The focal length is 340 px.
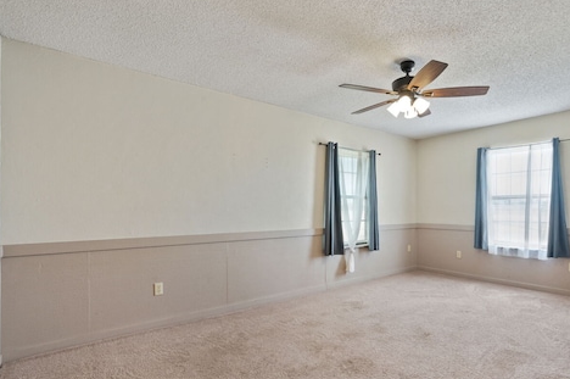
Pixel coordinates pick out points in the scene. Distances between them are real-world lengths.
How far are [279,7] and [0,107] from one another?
2178 millimetres

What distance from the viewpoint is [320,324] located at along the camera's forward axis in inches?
128

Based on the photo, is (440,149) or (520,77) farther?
(440,149)

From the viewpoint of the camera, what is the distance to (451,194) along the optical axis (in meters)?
5.41

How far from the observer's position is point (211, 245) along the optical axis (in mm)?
3738

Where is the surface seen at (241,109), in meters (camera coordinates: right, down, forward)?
(-0.47, -0.91, 4.05)

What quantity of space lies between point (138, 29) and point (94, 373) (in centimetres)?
244

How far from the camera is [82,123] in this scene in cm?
314

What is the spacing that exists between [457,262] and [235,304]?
11.9 ft

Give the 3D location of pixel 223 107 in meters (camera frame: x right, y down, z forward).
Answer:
(-0.65, -0.88, 3.92)

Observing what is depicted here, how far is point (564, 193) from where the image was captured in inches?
158

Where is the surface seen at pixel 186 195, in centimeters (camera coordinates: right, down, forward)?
(-97, 7, 363)

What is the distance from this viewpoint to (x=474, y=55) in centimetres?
272

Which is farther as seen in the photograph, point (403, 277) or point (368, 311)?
point (403, 277)

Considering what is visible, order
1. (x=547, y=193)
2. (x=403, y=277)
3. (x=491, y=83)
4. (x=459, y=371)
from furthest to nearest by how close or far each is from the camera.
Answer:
(x=403, y=277), (x=547, y=193), (x=491, y=83), (x=459, y=371)

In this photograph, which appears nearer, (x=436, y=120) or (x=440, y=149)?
(x=436, y=120)

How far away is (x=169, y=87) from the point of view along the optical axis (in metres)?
3.59

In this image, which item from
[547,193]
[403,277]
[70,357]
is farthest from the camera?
[403,277]

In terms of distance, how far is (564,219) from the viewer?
12.9ft

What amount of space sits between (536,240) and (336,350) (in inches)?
136

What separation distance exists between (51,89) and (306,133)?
264 centimetres

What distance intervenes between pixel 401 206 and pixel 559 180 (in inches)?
91.2

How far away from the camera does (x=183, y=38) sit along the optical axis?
109 inches
